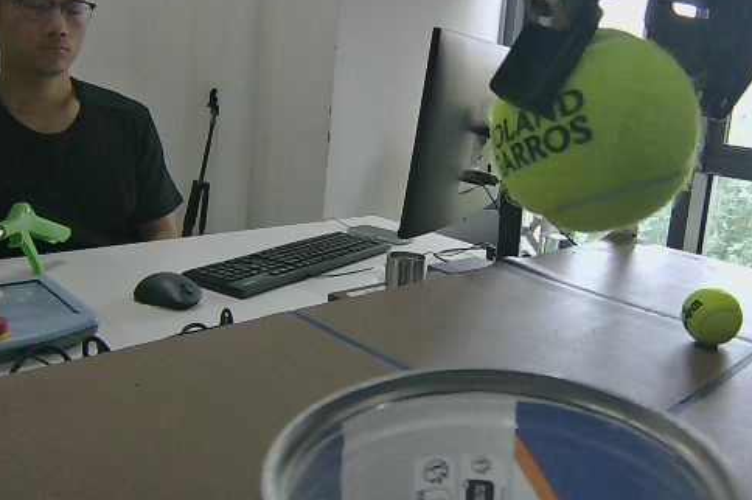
[request] To grasp the ball @ (x=597, y=163), what opening width is needed? Roughly is fine. Write numbers in words.
[reply] seven centimetres
[request] Find the depth of the ball @ (x=597, y=163). Roughly is fine. Write numbers in words.
[reply] twenty-three centimetres
